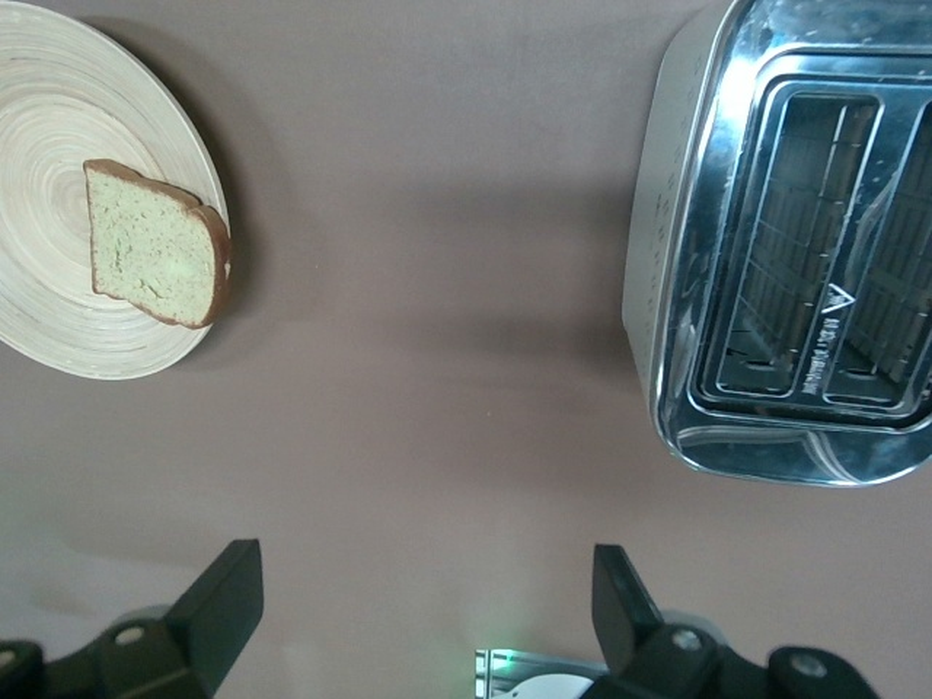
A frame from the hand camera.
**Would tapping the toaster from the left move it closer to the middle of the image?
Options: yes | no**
no

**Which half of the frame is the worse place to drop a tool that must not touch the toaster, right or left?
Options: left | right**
right

